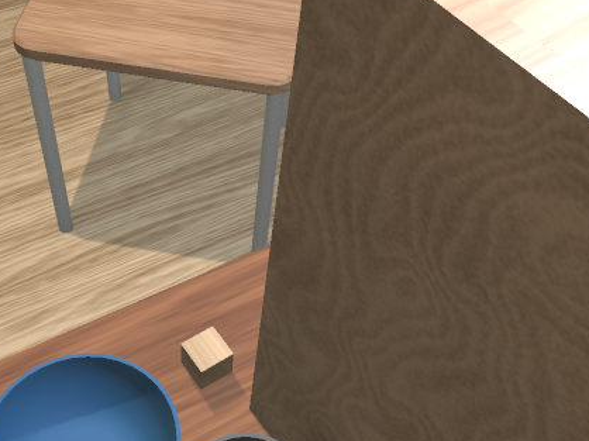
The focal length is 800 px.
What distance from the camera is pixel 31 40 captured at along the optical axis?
1.18 m

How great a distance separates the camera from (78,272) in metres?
1.48

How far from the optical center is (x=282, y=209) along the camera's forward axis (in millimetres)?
411

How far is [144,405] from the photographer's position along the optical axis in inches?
22.61

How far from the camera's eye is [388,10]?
0.28 m

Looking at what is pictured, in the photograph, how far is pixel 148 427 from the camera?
57.0 cm

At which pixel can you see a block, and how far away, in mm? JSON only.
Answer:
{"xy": [206, 357], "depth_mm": 595}
